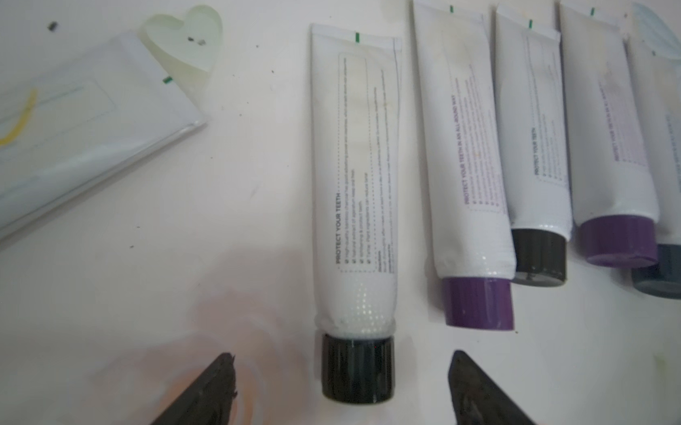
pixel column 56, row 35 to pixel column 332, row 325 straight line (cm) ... 16
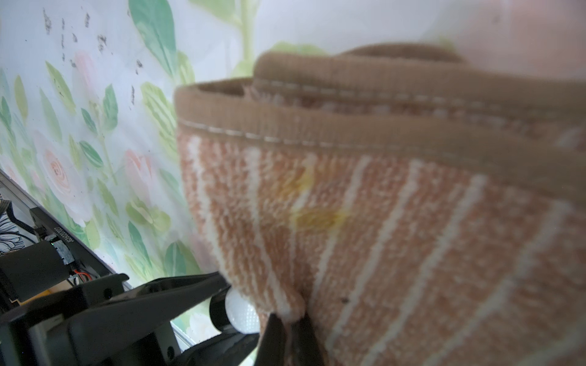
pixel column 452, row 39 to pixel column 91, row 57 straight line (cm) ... 21
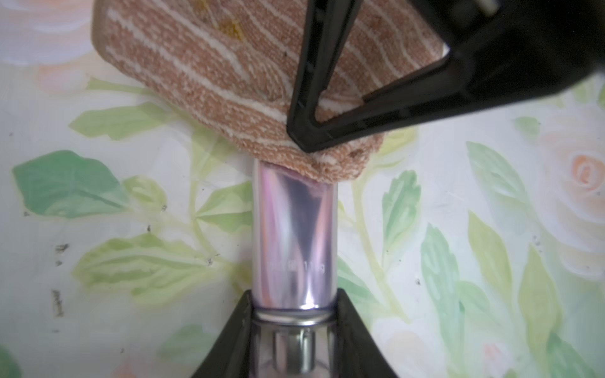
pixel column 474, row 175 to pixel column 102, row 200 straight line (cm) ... 21
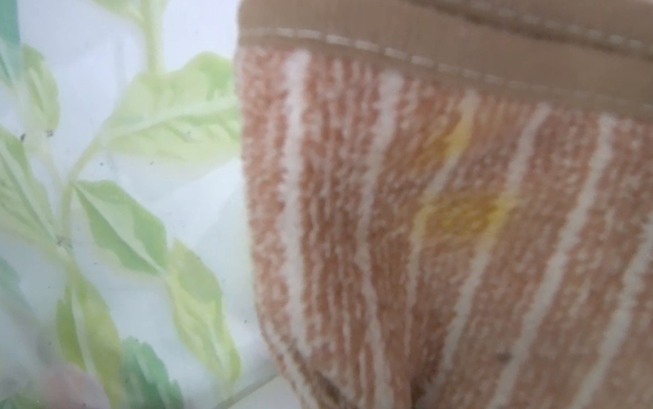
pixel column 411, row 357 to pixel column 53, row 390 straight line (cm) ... 15
